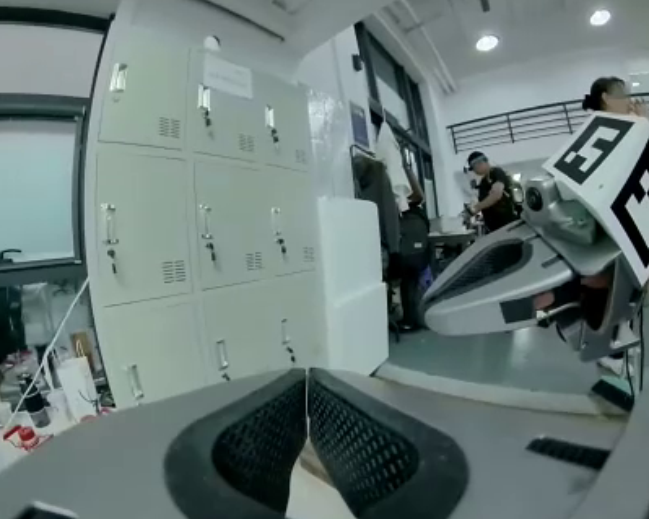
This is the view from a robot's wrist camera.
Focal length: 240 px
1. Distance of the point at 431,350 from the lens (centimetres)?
162.7 cm
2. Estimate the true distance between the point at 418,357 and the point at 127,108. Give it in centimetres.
193.6 cm
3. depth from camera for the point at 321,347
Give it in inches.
46.4 in
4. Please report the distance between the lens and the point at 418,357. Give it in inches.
61.3 in
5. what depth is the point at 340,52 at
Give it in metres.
2.149 m
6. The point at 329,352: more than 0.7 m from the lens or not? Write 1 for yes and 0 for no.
1
